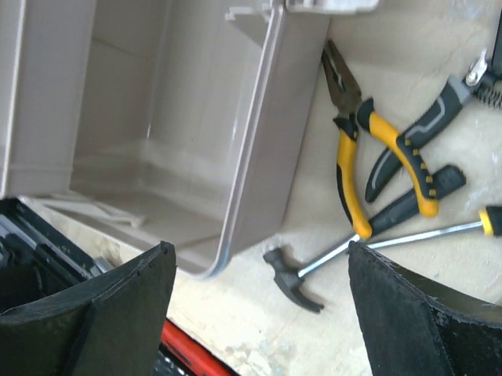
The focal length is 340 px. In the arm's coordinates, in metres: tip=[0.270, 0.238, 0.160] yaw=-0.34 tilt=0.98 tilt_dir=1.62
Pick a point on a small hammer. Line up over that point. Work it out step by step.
Small hammer: at (295, 278)
Where the gripper would land: (352, 234)
Offset right in the image ~ -0.045 m
Offset up in the image ~ -0.037 m
Image right, in the arm's axes = (cos(yaw), sin(yaw)) = (cos(-0.34), sin(-0.34)) = (0.943, -0.333)
Image up, in the arm's axes = (-sin(yaw), cos(yaw)) = (0.333, 0.943)
Move = offset right * image right + offset up * image up = -0.045 * (0.943, -0.333) + (-0.037) * (0.333, 0.943) = (-0.055, -0.020) m
Target = tip + move = (0.270, 0.238) + (-0.055, -0.020) = (0.215, 0.218) m
Length of the move = sqrt((-0.055)**2 + (-0.020)**2) = 0.059 m
Lined up already (within 0.02 m)? 0.059 >= 0.02, so no
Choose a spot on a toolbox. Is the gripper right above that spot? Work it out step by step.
Toolbox: at (263, 157)
Where the gripper would land: (352, 234)
Offset right in the image ~ -0.033 m
Offset up in the image ~ 0.054 m
Image right, in the arm's axes = (cos(yaw), sin(yaw)) = (cos(-0.34), sin(-0.34)) = (0.943, -0.333)
Image up, in the arm's axes = (-sin(yaw), cos(yaw)) = (0.333, 0.943)
Move = offset right * image right + offset up * image up = -0.033 * (0.943, -0.333) + 0.054 * (0.333, 0.943) = (-0.013, 0.062) m
Target = tip + move = (0.270, 0.238) + (-0.013, 0.062) = (0.257, 0.300) m
Length of the move = sqrt((-0.013)**2 + 0.062**2) = 0.063 m
Lined up (within 0.02 m)? 0.063 >= 0.02, so no
